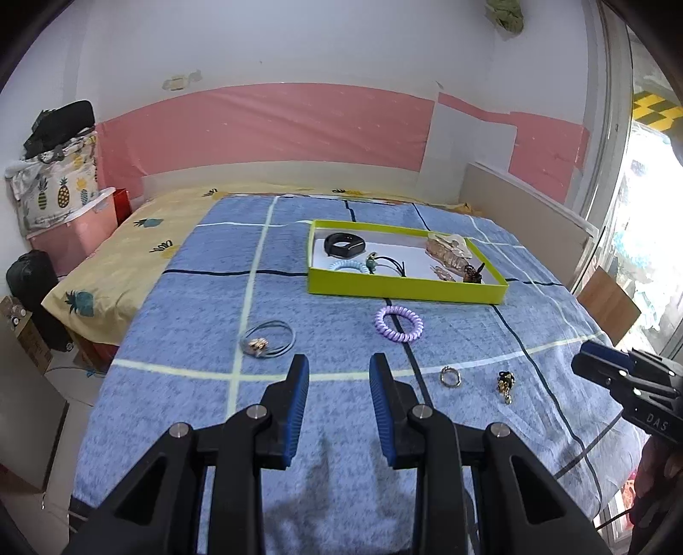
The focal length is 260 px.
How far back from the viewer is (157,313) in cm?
24.5

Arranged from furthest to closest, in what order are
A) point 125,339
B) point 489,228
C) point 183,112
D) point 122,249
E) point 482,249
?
point 183,112, point 122,249, point 489,228, point 482,249, point 125,339

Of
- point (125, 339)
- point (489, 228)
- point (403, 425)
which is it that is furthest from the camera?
point (489, 228)

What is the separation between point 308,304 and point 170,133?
1.551m

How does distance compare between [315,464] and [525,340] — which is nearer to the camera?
[315,464]

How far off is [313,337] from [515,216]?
1.231m

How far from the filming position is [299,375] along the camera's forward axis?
0.333 ft

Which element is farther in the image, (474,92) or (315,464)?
(474,92)

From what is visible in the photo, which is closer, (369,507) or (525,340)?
(369,507)

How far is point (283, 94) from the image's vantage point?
1.069 metres

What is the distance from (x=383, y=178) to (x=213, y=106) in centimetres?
107.5

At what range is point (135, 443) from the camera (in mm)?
131

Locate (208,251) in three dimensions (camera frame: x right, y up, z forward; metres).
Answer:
(-0.193, 0.063, 0.356)

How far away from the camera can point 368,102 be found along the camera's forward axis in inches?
44.64

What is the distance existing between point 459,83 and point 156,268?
1.778m

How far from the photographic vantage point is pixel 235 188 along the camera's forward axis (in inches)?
52.65

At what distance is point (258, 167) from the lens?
51.58 inches

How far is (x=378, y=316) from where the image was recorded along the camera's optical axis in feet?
0.906

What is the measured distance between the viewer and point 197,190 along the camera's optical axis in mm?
1284

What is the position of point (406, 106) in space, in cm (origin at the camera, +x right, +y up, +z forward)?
(38.0, 103.8, 114.7)

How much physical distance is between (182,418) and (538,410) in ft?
1.092

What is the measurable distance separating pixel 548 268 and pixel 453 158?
893 mm

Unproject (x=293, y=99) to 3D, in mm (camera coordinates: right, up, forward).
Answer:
(-236, 1022, 1094)
